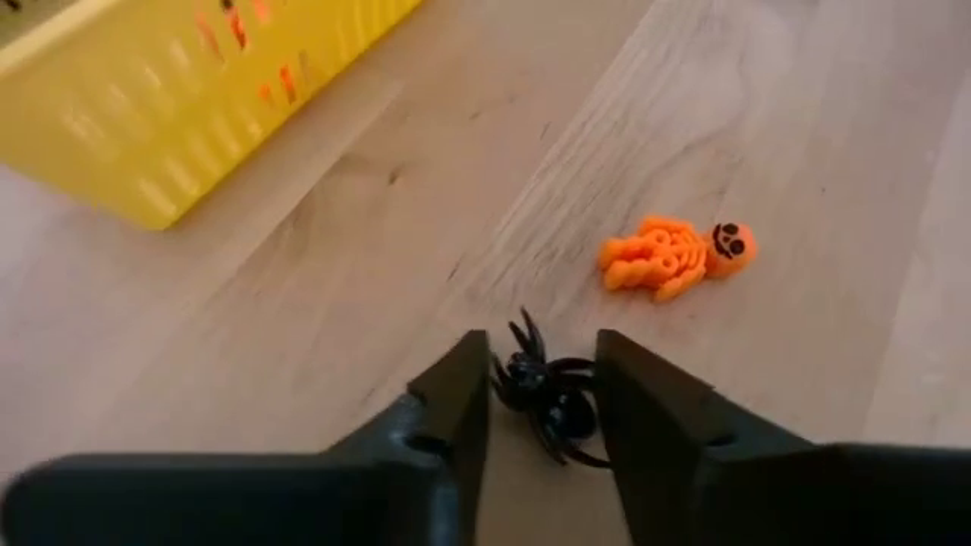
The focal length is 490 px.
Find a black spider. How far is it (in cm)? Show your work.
Location: (549, 402)
Edge pixels: (529, 419), (593, 363)
Size in the image = √((593 − 529)² + (419 − 363)²) = 85 px
Real size ≈ 1.5 cm
Distance from the camera = focal length × real size / size in the image = 490 × 1.5 / 85 = 8.6 cm
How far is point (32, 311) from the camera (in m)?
0.090
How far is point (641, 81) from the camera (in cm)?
11.2
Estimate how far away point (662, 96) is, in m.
0.110
